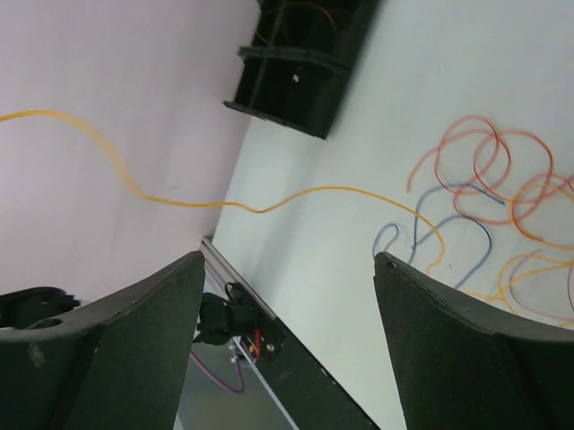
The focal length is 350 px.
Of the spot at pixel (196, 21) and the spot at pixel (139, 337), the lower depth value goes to the spot at pixel (139, 337).
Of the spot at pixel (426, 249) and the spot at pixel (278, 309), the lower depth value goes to the spot at pixel (426, 249).
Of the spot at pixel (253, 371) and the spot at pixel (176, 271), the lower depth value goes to the spot at pixel (176, 271).
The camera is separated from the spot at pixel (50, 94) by 0.639 m.
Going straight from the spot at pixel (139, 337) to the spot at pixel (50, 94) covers 0.732 m.
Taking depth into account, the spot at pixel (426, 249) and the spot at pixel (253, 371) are 0.456 m apart.
